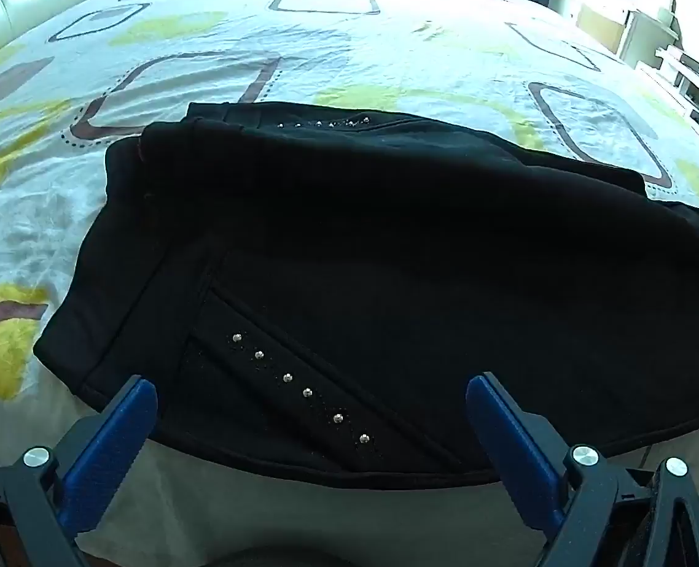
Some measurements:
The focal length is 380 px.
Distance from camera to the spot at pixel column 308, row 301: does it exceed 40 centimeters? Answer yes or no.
no
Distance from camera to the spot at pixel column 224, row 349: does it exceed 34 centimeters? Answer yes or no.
no
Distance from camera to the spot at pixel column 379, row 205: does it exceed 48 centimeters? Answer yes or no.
no
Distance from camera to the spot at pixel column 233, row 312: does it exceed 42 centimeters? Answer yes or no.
no
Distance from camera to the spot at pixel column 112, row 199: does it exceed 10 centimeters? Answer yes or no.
yes
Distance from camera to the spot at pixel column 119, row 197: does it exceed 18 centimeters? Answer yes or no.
yes
